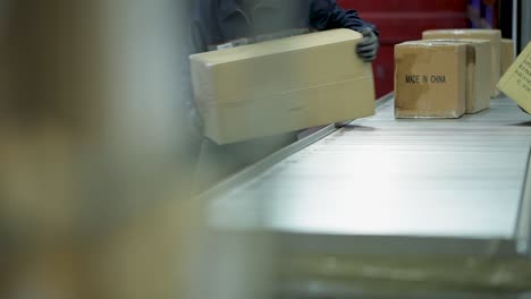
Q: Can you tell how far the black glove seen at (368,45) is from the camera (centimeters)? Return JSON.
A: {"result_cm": 382.8}
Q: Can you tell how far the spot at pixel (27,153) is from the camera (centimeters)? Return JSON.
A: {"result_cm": 182.8}
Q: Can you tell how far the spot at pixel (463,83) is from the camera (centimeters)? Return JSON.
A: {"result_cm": 454.6}
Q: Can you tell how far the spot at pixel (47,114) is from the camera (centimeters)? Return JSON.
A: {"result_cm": 180.9}
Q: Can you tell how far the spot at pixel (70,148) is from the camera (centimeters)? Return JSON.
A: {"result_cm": 183.5}
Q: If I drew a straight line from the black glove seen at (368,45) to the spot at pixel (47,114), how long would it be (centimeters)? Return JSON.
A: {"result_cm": 216.6}
